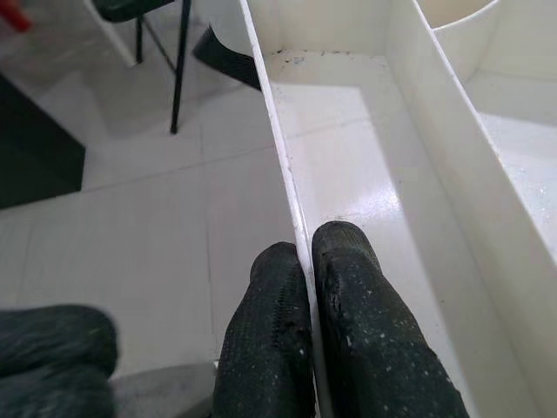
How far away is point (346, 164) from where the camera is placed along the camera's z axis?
0.171 metres

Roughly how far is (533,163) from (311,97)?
4.59 inches

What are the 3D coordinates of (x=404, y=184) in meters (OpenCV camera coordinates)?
(0.058, -0.010, 0.163)

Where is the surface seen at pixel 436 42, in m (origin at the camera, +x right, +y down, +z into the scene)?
(0.070, -0.073, 0.157)

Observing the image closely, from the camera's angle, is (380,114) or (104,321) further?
(380,114)

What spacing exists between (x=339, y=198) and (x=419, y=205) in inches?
1.40

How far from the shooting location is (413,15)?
0.172m

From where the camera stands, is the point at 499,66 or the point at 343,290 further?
the point at 499,66

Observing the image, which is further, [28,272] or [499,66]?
[28,272]

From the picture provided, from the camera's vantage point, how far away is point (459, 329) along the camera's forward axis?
132 mm

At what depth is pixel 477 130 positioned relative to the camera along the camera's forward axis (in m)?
0.130

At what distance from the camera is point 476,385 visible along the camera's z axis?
12.1 centimetres

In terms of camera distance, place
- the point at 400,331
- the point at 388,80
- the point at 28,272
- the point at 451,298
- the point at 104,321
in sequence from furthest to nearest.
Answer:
the point at 28,272 → the point at 388,80 → the point at 451,298 → the point at 104,321 → the point at 400,331

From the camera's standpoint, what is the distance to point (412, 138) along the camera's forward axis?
0.178m

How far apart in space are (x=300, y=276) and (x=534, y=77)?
214mm

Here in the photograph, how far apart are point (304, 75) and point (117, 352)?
176 mm

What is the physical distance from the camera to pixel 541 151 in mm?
177

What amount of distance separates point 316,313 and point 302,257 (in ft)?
0.044

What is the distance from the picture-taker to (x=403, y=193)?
161mm

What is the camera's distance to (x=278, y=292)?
2.66 inches

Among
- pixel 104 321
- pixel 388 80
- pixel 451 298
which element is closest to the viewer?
pixel 104 321

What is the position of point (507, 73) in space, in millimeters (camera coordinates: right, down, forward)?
(136, -78, 209)

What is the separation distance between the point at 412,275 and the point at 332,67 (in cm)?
13.0
